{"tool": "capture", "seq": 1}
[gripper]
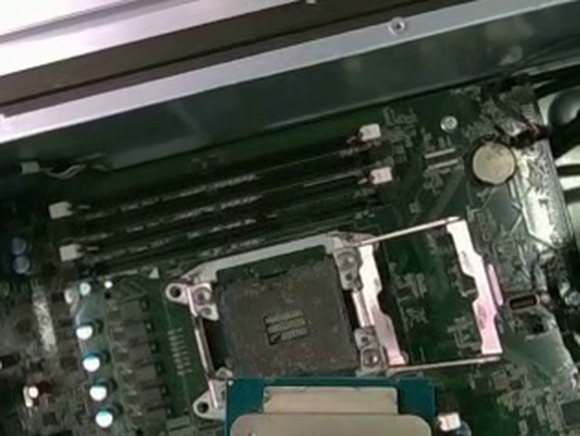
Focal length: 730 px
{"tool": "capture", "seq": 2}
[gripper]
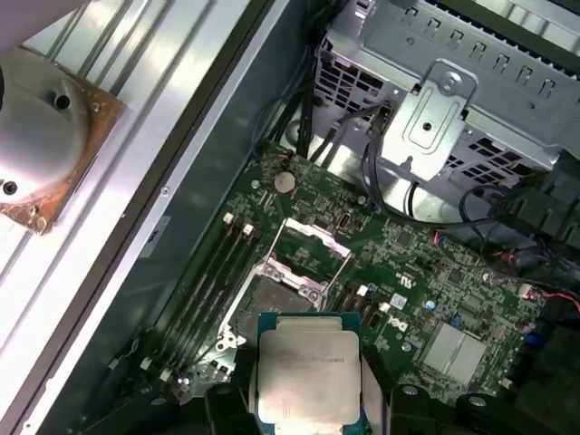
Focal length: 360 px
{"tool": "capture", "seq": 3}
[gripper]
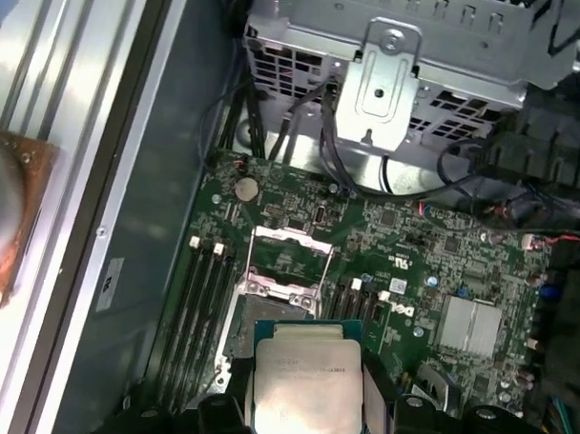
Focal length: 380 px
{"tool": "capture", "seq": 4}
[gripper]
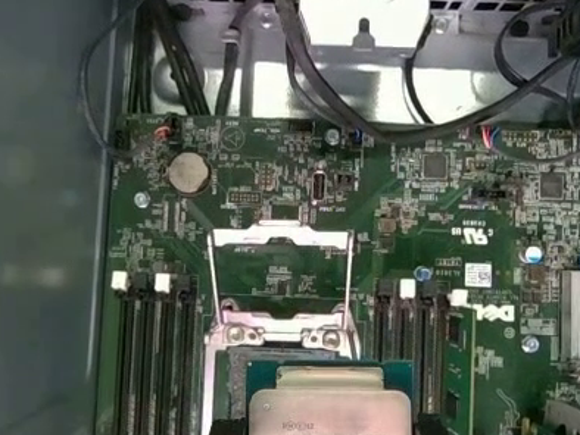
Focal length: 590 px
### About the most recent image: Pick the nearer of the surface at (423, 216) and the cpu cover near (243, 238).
The cpu cover near (243, 238).

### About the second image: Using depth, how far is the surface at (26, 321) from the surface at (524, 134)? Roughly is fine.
47 centimeters.

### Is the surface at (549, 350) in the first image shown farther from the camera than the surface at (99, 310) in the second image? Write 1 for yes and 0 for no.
1

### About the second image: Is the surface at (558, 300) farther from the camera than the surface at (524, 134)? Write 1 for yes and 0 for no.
1

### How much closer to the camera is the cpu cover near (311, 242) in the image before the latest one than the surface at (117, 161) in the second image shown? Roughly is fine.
9 centimeters.

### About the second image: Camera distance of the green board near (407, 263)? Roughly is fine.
33 centimeters.

